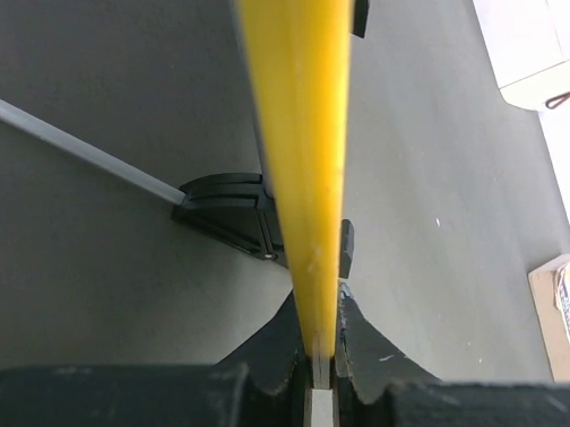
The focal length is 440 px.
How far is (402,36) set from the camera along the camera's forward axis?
34.8 cm

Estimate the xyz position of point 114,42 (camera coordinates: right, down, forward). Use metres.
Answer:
(-0.058, -0.059, 0.158)

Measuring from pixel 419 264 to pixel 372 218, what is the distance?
54 mm

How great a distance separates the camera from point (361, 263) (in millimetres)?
233

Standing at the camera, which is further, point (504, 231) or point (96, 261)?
point (504, 231)

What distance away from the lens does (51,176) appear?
133mm

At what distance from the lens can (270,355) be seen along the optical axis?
0.282 feet

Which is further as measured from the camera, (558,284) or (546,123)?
(546,123)

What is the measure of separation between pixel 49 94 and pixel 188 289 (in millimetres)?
74

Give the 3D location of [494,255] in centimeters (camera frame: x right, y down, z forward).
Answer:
(19.2, 3.9, 38.8)

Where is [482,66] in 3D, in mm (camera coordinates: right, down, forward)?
(233, -174, 510)

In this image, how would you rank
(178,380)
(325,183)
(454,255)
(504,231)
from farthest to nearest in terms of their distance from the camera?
(504,231) → (454,255) → (325,183) → (178,380)

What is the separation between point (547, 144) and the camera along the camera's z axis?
724 mm

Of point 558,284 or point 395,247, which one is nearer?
point 395,247

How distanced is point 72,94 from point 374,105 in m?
0.194

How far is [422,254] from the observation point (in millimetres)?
285

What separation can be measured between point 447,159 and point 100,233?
0.294 metres

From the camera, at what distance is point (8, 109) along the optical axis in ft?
0.419

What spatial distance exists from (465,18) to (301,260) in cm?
53.4

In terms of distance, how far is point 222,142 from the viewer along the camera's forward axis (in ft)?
0.598

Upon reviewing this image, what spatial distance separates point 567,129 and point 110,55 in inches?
30.41

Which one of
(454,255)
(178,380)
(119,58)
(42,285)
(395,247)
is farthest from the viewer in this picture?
(454,255)

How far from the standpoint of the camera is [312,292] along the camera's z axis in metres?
0.080
